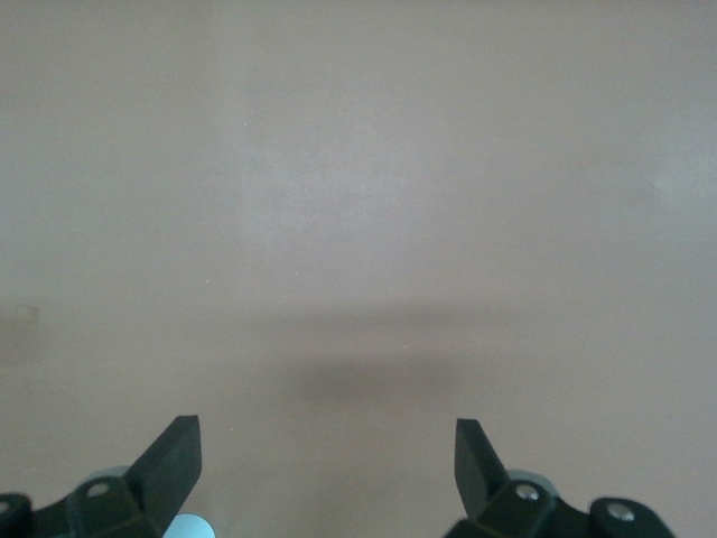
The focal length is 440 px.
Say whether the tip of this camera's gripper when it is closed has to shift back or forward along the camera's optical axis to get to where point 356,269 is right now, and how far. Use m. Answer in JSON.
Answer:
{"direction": "forward", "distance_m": 0.402}

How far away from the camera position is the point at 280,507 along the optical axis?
1.929ft

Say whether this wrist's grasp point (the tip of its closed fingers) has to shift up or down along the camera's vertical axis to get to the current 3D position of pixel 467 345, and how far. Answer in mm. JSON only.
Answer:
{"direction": "down", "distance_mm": 40}

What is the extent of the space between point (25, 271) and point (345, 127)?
1.481ft

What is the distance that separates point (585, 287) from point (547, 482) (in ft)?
0.904

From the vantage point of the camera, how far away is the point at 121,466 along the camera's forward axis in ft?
1.874

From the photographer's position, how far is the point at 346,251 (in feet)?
1.848

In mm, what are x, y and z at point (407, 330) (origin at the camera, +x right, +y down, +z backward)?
(61, 78, -574)

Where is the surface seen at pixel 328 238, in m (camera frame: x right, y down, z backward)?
(-0.042, -0.042, -0.561)

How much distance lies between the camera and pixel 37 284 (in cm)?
55.4

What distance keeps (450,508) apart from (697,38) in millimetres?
700

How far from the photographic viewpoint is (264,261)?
561 mm

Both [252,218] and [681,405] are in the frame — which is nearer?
[252,218]

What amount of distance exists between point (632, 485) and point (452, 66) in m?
0.621

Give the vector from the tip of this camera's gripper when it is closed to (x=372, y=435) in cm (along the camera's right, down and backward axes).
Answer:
(2.6, 16.2, -42.0)

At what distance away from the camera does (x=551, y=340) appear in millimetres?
581

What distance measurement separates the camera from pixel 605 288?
1.894ft

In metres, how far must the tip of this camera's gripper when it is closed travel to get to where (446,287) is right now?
0.427

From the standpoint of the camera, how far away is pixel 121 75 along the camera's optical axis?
21.13 inches

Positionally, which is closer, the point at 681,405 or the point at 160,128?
the point at 160,128

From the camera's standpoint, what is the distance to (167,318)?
563mm

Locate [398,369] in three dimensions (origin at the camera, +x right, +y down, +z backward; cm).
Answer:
(4.9, 13.1, -57.8)

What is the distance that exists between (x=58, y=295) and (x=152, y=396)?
0.583 ft

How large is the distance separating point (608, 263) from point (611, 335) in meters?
0.098

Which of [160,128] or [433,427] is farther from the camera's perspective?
[433,427]
